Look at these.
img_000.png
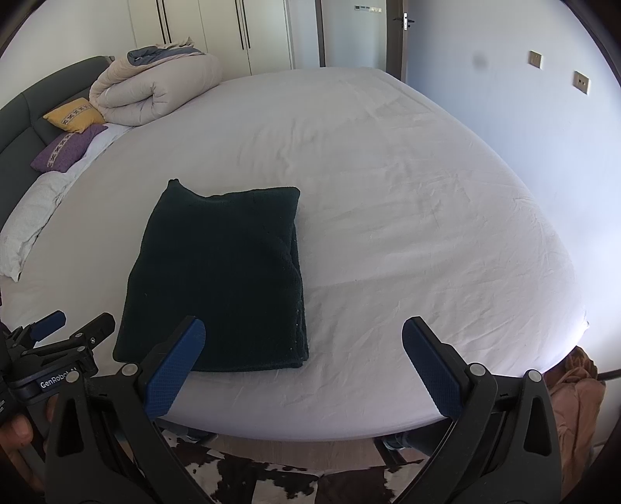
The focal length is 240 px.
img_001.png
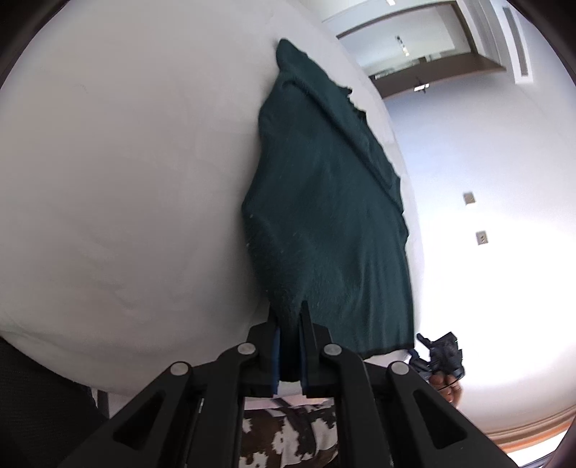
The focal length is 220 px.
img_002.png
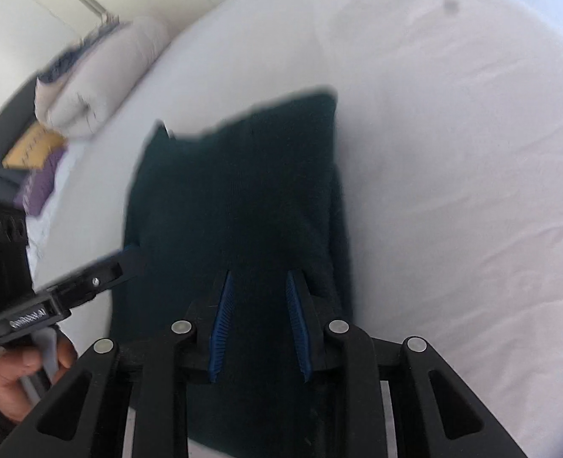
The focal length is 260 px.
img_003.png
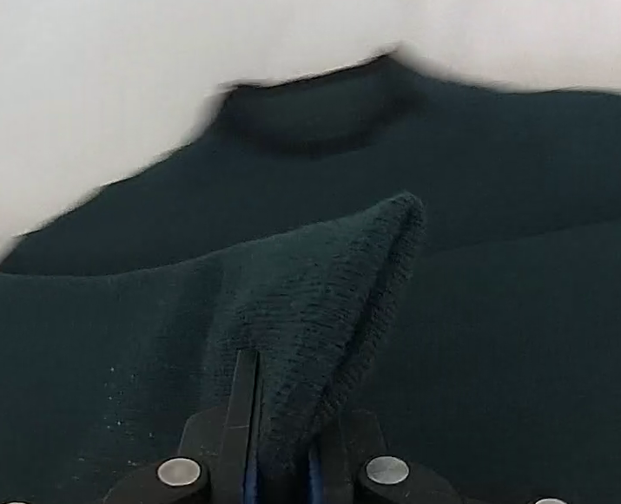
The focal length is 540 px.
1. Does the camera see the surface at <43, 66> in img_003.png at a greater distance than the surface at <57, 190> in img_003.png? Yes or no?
Yes
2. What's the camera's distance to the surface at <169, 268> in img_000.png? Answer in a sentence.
That's 0.259 meters.
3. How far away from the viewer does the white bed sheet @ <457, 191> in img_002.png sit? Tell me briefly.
Close to 0.170 meters.
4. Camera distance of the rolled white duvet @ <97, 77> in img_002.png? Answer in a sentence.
It's about 0.738 meters away.
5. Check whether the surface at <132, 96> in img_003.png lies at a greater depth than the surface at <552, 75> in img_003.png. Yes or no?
Yes
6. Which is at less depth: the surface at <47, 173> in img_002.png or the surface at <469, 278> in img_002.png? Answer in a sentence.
It looks like the surface at <469, 278> in img_002.png is nearer.
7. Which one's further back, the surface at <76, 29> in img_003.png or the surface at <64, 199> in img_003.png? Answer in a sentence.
I think the surface at <76, 29> in img_003.png.
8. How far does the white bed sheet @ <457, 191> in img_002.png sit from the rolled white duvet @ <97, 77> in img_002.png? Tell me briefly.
~1.194 meters
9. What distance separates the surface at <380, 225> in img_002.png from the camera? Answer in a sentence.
The depth is 0.197 meters.
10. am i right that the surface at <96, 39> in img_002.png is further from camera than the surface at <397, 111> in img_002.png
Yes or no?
Yes
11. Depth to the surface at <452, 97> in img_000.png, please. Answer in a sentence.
It's about 1.207 meters away.
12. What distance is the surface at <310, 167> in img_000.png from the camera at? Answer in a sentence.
The depth is 0.427 meters.
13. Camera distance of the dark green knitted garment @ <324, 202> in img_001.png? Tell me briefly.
About 0.227 meters from the camera.
